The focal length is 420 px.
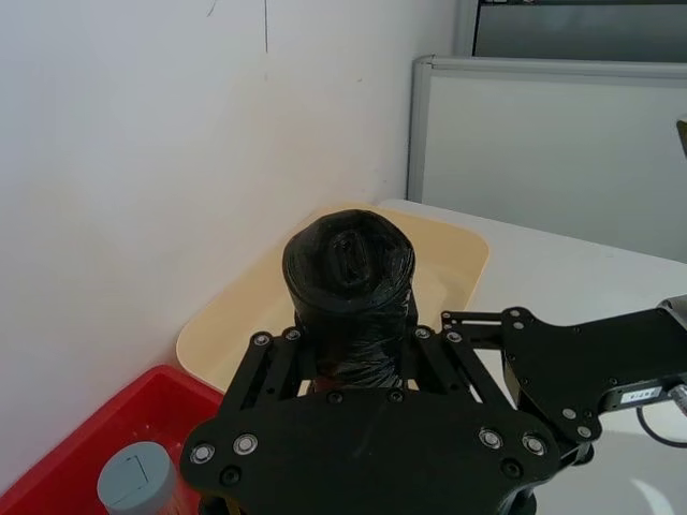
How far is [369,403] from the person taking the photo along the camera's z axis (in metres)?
0.114

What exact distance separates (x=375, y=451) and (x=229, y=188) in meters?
0.396

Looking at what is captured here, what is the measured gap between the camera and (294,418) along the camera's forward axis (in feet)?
0.362

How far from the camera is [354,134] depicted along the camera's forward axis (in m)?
0.687

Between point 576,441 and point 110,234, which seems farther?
point 110,234

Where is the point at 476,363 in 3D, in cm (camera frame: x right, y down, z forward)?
(4.6, 3.6, 14.5)

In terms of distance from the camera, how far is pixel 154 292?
0.395m

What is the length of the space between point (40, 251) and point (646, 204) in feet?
3.127

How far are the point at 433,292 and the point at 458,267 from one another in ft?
0.181

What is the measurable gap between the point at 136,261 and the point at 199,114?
0.146m

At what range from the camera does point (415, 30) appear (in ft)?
2.702

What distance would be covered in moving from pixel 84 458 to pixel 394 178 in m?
0.743

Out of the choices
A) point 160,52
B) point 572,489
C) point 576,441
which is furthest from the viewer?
point 572,489

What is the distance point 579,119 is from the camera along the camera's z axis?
2.553 feet

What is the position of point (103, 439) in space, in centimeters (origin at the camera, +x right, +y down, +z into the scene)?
(-20.3, 15.3, 35.5)

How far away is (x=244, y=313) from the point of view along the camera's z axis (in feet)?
1.696

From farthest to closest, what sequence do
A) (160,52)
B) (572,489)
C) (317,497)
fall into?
(572,489), (160,52), (317,497)

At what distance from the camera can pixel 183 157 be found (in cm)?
38.7

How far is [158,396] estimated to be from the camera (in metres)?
0.397

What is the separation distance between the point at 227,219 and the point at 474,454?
41.0cm

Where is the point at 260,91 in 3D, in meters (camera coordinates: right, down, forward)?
(-0.089, -0.182, 0.457)

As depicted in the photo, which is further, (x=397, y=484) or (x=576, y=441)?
(x=576, y=441)
